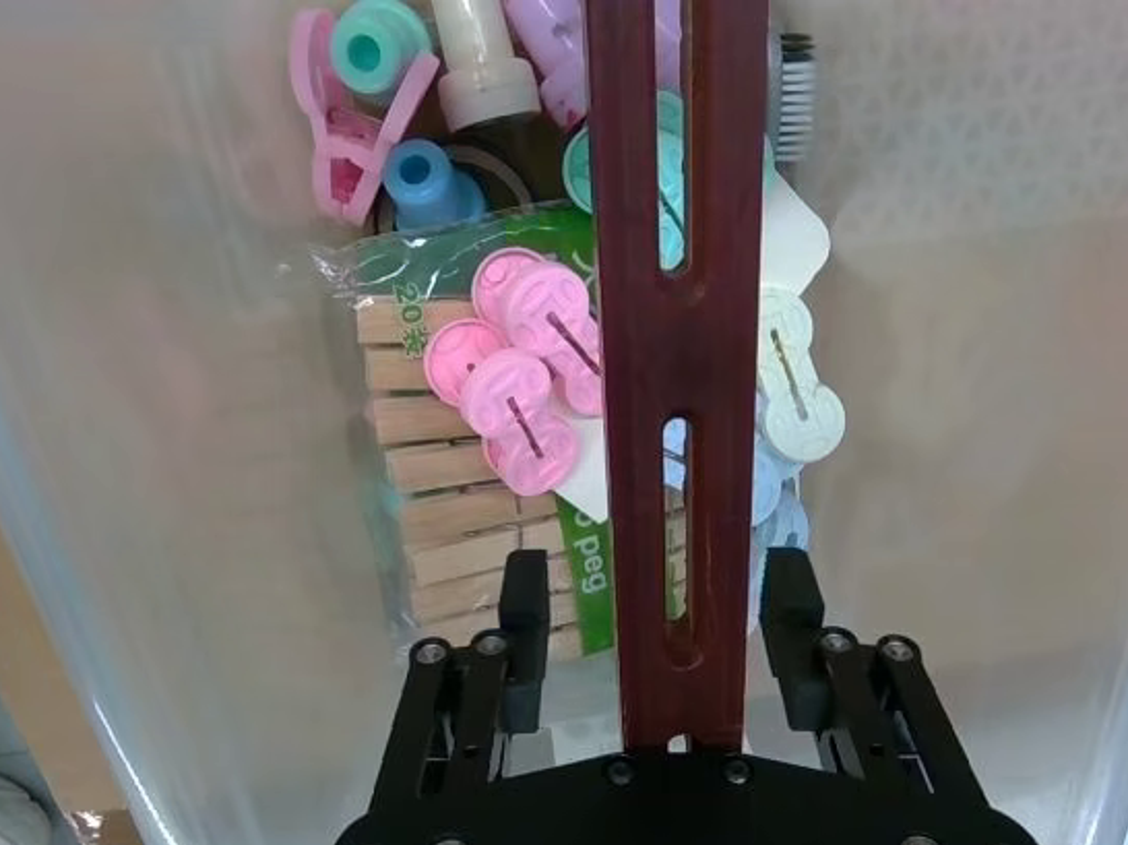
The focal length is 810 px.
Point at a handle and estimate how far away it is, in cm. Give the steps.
Position in the image: (678, 313)
Endpoints: (604, 376), (755, 376)
Apparent size = 755 − 604 = 151 px
Real size ≈ 2.1 cm
Distance = focal length × real size / apparent size = 810 × 2.1 / 151 = 11.3 cm
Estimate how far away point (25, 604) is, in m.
0.298
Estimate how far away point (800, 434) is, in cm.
24.1
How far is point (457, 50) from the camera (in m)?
0.207
